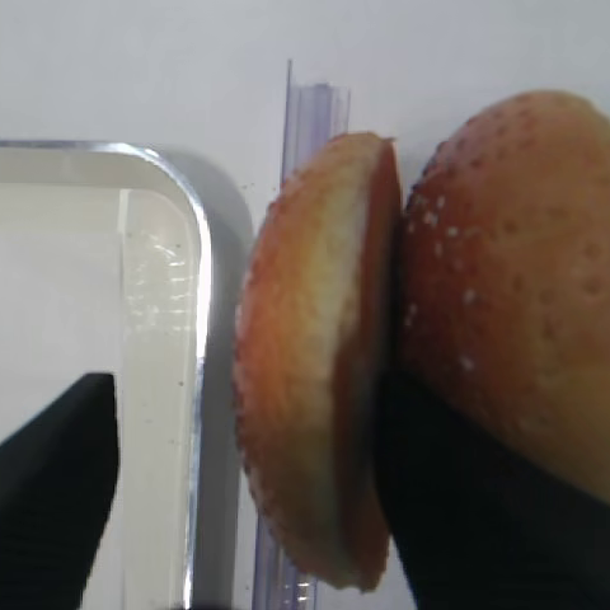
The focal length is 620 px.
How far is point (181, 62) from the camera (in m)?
0.197
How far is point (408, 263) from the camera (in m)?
0.121
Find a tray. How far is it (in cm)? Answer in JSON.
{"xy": [9, 270], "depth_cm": 20.8}
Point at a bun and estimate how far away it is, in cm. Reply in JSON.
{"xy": [311, 314], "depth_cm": 9.3}
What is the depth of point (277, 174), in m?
0.193
